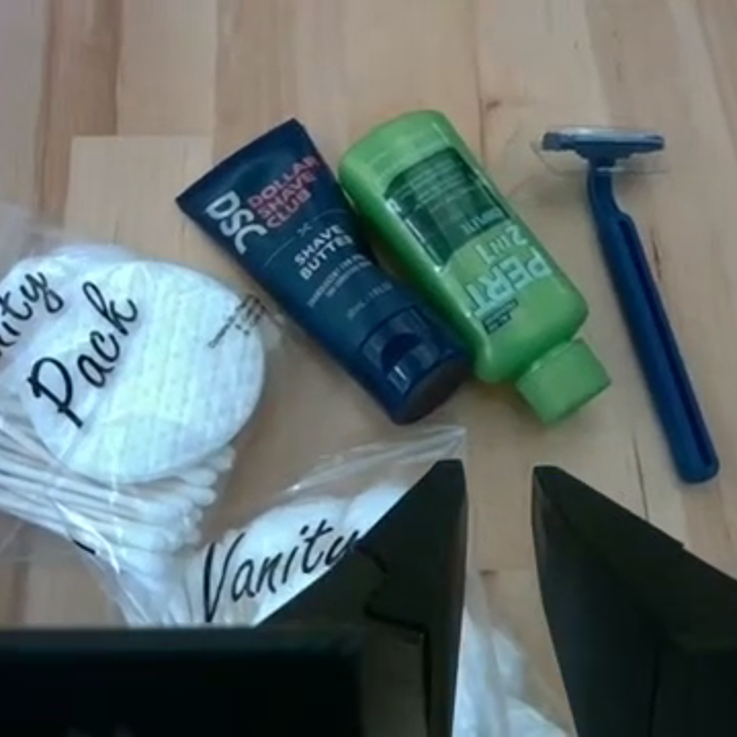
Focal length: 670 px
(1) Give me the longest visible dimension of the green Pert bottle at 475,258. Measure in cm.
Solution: 9.8 cm end to end.
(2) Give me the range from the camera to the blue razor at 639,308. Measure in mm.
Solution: The camera is 199 mm from the blue razor at 639,308.
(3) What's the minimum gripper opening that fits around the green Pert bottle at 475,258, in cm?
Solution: Roughly 3.4 cm.
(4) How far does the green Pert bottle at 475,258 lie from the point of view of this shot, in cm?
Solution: Its depth is about 18.0 cm.
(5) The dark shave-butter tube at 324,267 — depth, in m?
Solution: 0.178 m.
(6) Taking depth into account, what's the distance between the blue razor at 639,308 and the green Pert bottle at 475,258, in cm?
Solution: The distance is about 5.5 cm.
